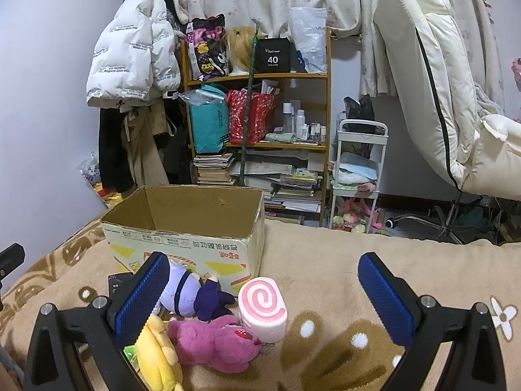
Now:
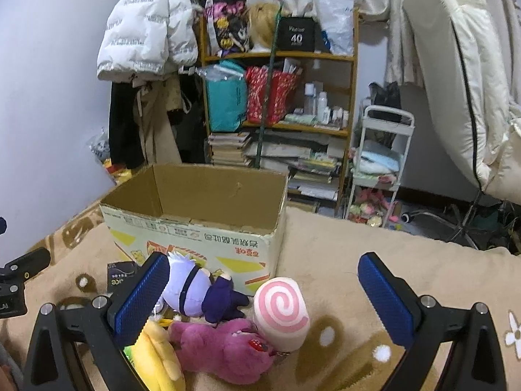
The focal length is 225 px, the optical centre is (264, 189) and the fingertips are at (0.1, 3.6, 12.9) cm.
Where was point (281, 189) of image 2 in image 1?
[258, 201]
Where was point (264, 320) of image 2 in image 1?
[247, 313]
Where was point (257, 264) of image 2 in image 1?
[239, 266]
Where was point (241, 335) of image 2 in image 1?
[229, 328]
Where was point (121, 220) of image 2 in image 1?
[120, 234]
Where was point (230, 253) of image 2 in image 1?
[215, 258]
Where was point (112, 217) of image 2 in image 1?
[112, 232]
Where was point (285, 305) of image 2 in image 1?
[265, 299]
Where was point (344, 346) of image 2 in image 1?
[324, 336]
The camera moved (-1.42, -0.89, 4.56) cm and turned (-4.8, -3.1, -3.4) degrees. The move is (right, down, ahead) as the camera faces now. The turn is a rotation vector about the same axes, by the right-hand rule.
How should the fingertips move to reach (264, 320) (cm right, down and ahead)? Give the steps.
Same point in image 1: (247, 313)
Lens distortion: large, but it has little effect on this depth
Without the rotation = (247, 313) rotated by (4.8, 3.1, 3.4) degrees = (253, 288)
Parallax in y = 288 - 320 = -32 px
Pixels from centre = 288 - 189 = 99 px
Depth = (focal length * move down - pixels from centre * move ahead) / parallax = (225 * (-0.89) - 99 * 4.56) / (-32) = (-200.25 - 451.44) / (-32) = -651.69 / (-32) = 20.4 cm
Right of the camera: about 0.0 cm
Down from the camera: about 13.6 cm
Offset = (right, down, depth) - fingertips = (0.0, 13.6, 20.4) - (0.1, 3.6, 12.9) = (-0.1, 10.0, 7.5) cm
Would the fingertips close on that exact spot? no
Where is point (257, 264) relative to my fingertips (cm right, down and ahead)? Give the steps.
Same point in image 1: (239, 266)
Lens distortion: small
Without the rotation = (239, 266) rotated by (4.8, 3.1, 3.4) degrees = (248, 244)
Parallax in y = 244 - 264 = -20 px
Pixels from centre = 244 - 189 = 55 px
Depth = (focal length * move down - pixels from centre * move ahead) / parallax = (225 * (-0.89) - 55 * 4.56) / (-20) = (-200.25 - 250.8) / (-20) = -451.05 / (-20) = 22.6 cm
Right of the camera: about -0.7 cm
Down from the camera: about 7.9 cm
Offset = (right, down, depth) - fingertips = (-0.7, 7.9, 22.6) - (0.1, 3.6, 12.9) = (-0.8, 4.3, 9.7) cm
Would the fingertips close on that exact spot? no
